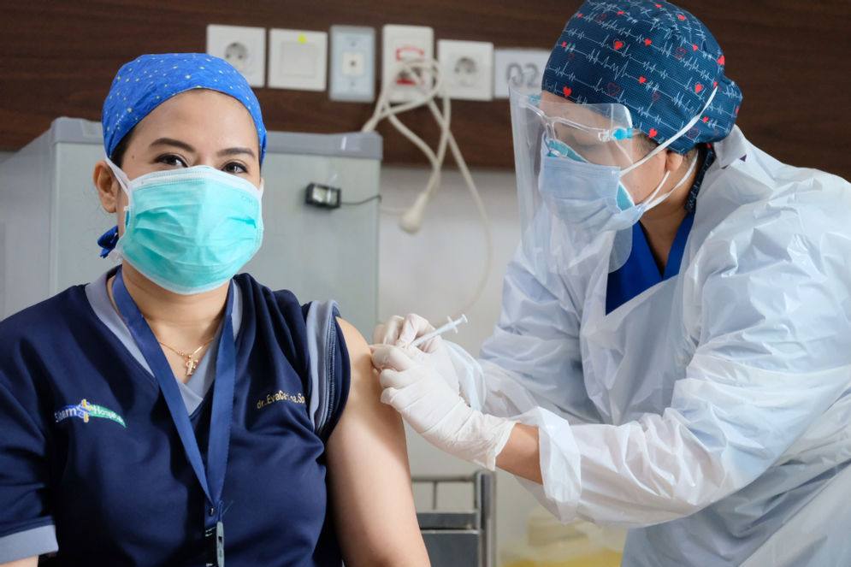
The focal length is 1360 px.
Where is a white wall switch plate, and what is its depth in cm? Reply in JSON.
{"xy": [401, 51], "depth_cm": 213.2}
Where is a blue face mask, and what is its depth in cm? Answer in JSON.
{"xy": [189, 227], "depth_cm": 130.8}
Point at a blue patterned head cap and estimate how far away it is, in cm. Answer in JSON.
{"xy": [168, 84], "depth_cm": 133.2}
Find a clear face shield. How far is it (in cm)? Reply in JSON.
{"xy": [565, 139], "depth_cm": 151.4}
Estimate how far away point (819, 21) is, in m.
2.259
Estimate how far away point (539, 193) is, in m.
1.579
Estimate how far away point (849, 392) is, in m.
1.468
